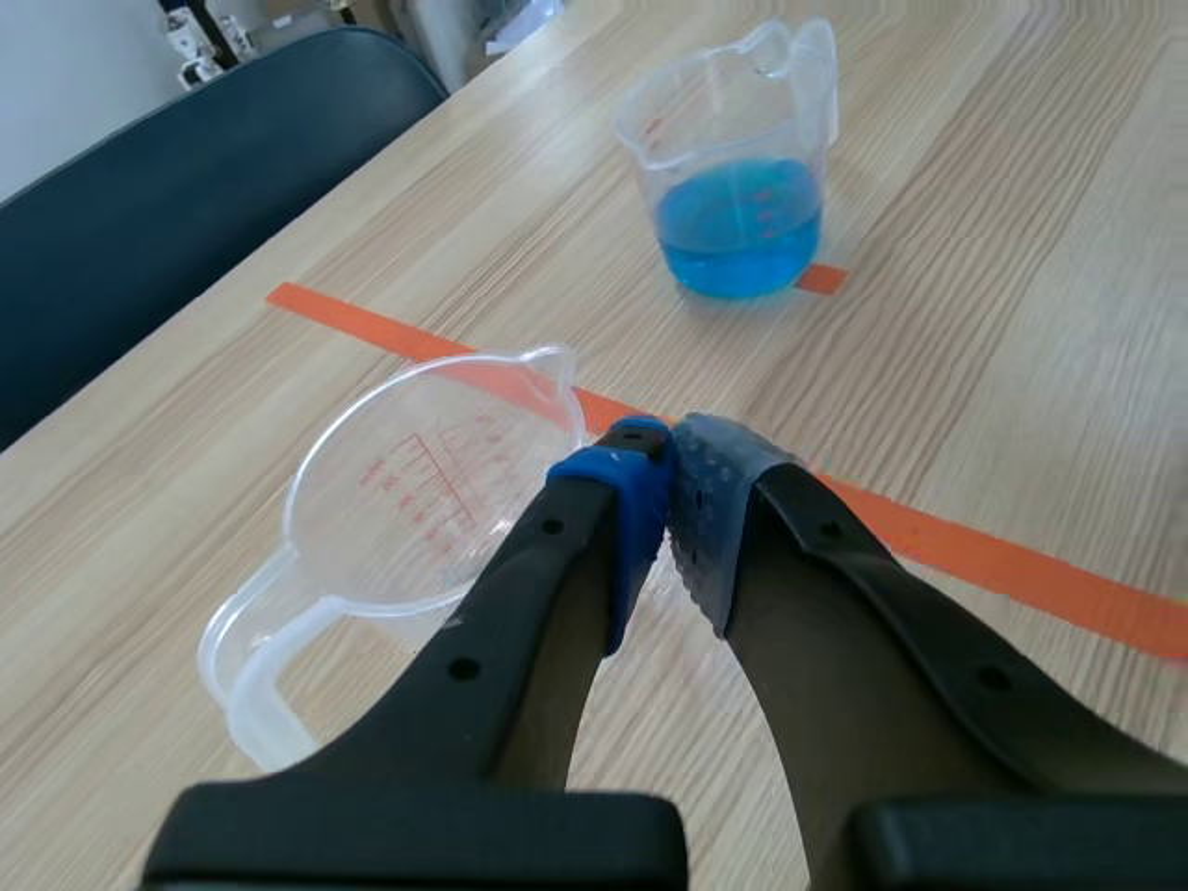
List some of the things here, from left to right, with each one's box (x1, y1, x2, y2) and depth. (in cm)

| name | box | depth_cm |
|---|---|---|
| dark blue chair | [0, 28, 446, 449] | 52.9 |
| empty clear measuring cup | [199, 347, 585, 770] | 25.3 |
| orange tape strip | [269, 284, 1188, 657] | 21.3 |
| empty clear measuring cup | [616, 19, 837, 297] | 36.2 |
| orange tape strip | [796, 264, 848, 295] | 34.8 |

